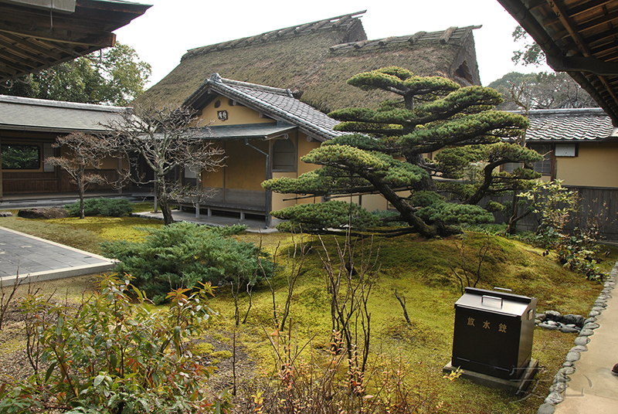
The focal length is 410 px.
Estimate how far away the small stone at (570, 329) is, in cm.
455.5
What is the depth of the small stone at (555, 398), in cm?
296.3
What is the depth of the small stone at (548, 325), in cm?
463.3
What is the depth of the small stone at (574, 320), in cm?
477.0
